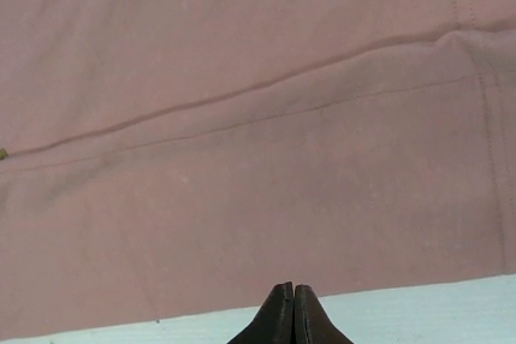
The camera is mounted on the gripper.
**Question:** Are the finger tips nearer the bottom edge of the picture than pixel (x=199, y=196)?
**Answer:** Yes.

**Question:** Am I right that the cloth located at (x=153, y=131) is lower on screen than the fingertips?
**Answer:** No.

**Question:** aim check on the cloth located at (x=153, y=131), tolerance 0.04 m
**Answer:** No.

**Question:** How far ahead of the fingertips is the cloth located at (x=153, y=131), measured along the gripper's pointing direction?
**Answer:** About 4.4 in.

